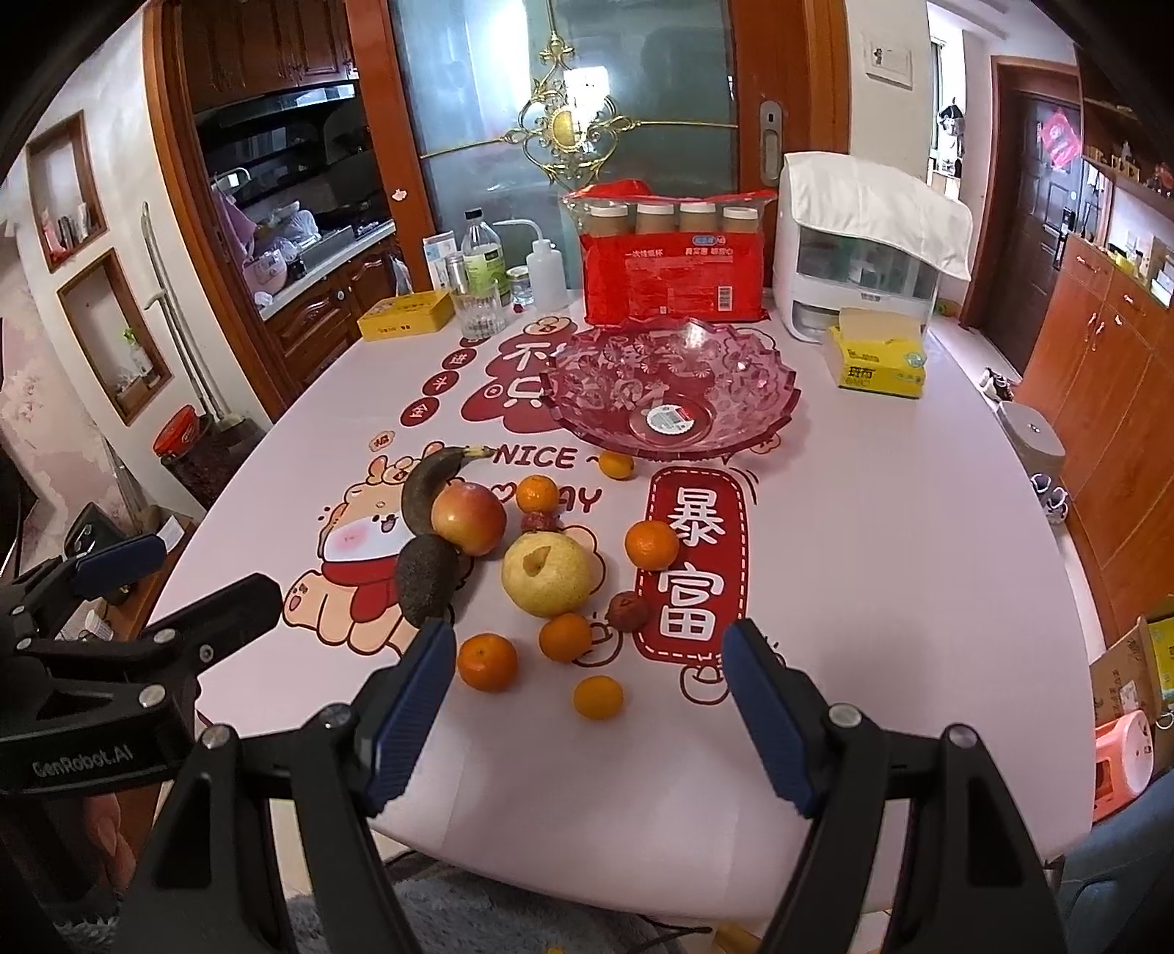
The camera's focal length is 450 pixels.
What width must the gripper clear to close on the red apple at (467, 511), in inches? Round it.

3

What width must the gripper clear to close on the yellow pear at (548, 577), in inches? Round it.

3

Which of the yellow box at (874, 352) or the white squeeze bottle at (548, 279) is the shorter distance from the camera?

yellow box

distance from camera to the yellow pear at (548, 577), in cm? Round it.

32

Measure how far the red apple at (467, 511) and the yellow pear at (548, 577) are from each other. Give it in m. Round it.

0.10

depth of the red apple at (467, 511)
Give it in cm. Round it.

36

